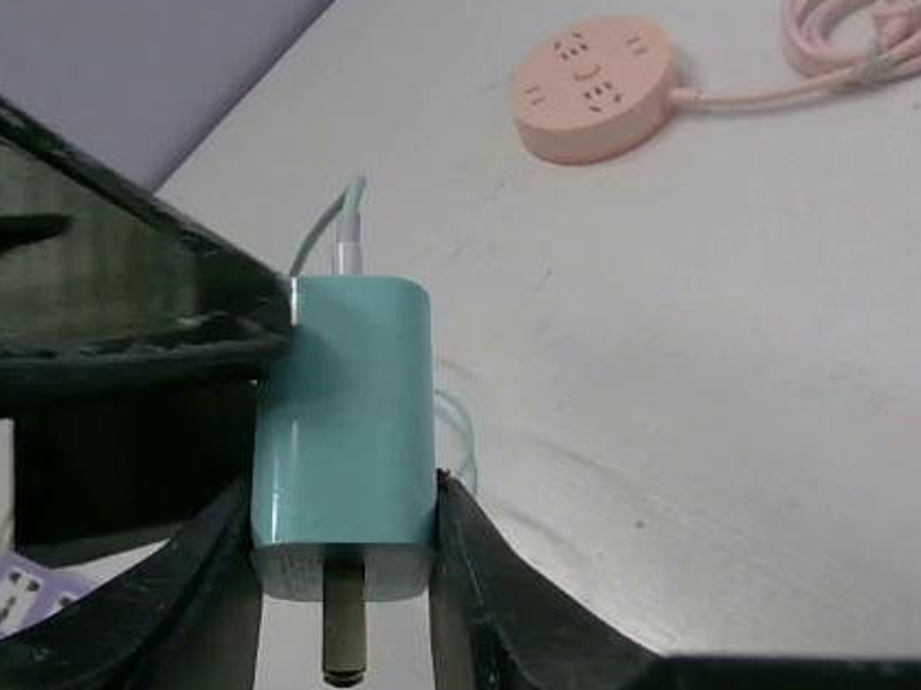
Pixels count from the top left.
**Question:** If the two vertical halves of the frame changed places, would the round pink socket hub be found to the left of the centre line?
**Answer:** yes

**Question:** If the camera focused exactly on the plug, would the round pink socket hub be blurred because it lies in front of the focus or behind the focus?
**Answer:** behind the focus

**Question:** Using screen coordinates where y increases downward, is the dy needed to move a cursor from the round pink socket hub to the plug negative or positive?
**Answer:** positive

**Question:** Which direction, left or right from the camera's perspective, does the round pink socket hub travel if someone pushes it directly away from the plug?
**Answer:** right

**Question:** If I tell someone to run a cable straight from the camera to one object, which needs less cable, the plug or the round pink socket hub?
**Answer:** the plug

